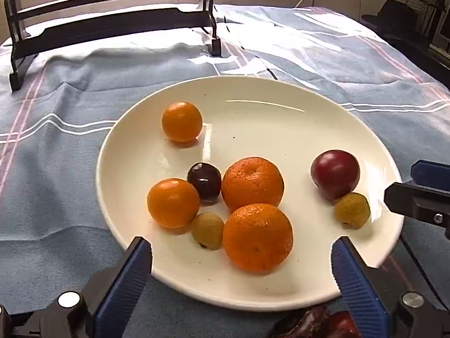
Prompt: In a mirrored, selfie-style preview of this shot, which way from the smaller orange at (172,199) is the large orange at (258,237): left or right?
[A] right [B] left
Response: B

Prompt: If a spotlight sweeping sideways lit the large orange at (258,237) first and then the smaller orange at (172,199), which way was it moving, right or left?
[A] left [B] right
Response: A

